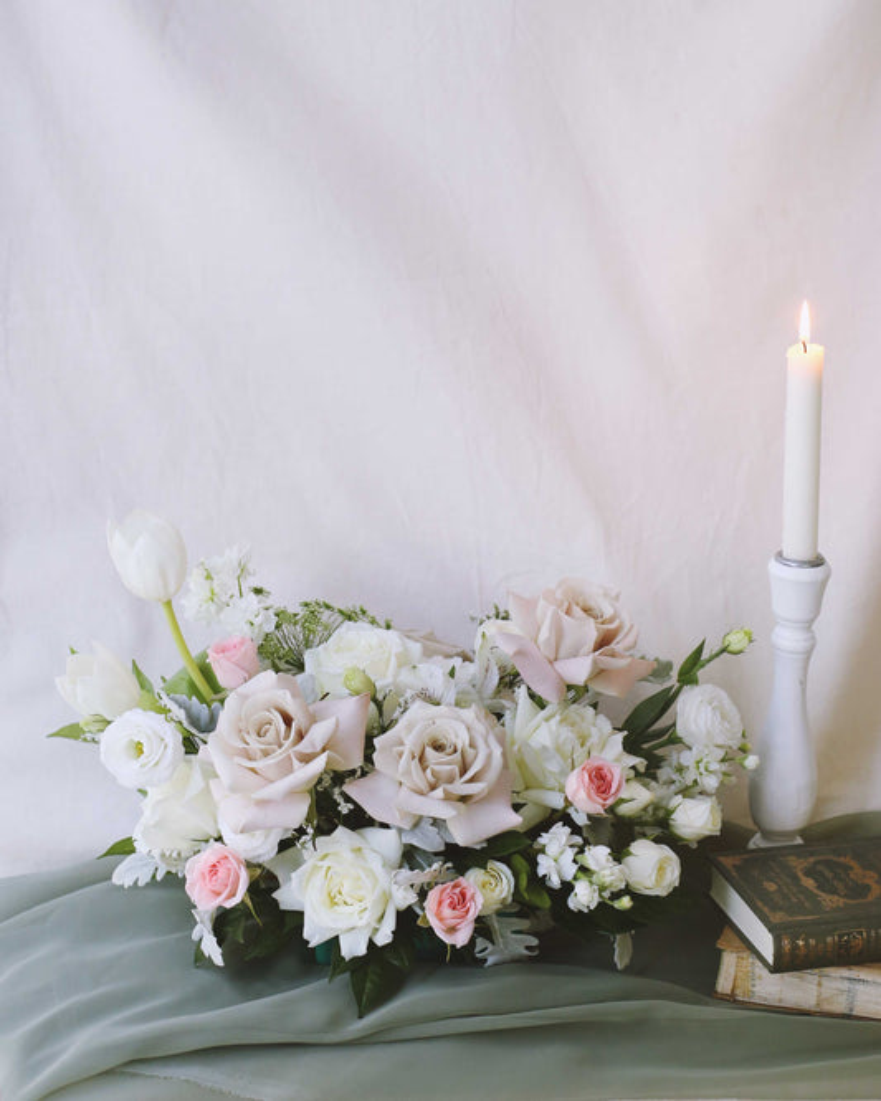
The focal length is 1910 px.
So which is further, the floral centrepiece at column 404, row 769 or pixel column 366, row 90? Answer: Pixel column 366, row 90.
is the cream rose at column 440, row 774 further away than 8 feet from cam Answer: No.
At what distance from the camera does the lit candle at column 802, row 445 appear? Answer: 4.2 feet.
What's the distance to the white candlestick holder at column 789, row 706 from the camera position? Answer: 4.5 feet.
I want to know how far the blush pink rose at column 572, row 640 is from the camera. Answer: 4.1 feet.
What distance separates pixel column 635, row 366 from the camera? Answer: 4.8 feet.
